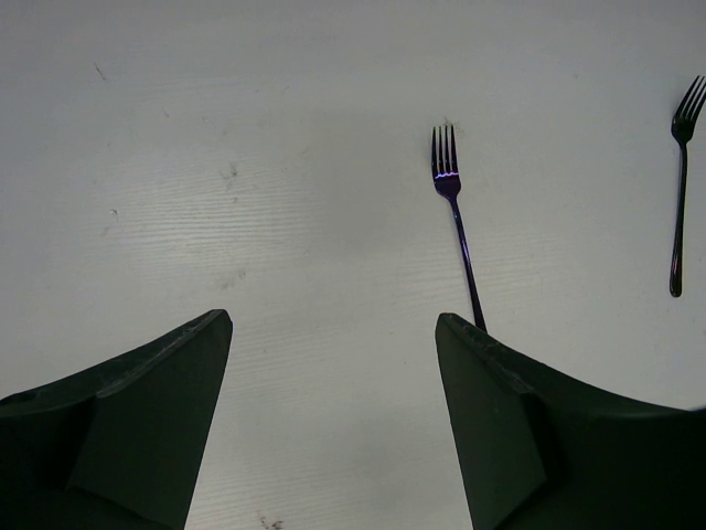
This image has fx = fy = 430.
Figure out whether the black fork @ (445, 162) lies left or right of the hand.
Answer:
right
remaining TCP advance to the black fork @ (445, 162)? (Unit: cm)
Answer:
22.6 cm
